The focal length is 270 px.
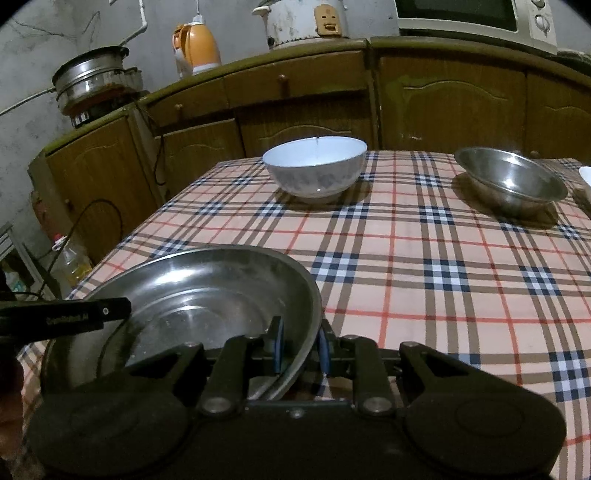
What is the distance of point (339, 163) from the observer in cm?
27.0

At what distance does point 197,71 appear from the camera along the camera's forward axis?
717 mm

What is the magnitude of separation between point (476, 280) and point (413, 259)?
62mm

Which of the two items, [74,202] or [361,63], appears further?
[74,202]

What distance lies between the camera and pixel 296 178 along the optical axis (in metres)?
0.29

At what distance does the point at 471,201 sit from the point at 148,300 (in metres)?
0.38

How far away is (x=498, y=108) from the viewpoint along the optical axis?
1.404 ft

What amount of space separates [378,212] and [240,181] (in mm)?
250

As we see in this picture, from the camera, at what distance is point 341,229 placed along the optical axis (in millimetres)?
286

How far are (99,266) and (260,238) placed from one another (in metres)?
0.22

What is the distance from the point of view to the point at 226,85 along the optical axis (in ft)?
2.01

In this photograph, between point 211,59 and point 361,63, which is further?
point 211,59

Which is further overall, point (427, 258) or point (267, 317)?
point (427, 258)

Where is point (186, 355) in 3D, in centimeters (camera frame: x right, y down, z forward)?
(-3.5, 3.1, 7.9)

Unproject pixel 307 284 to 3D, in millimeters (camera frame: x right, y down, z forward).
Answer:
(6, 14, 159)

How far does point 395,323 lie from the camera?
0.18 meters

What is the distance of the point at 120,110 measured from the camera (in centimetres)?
71.0
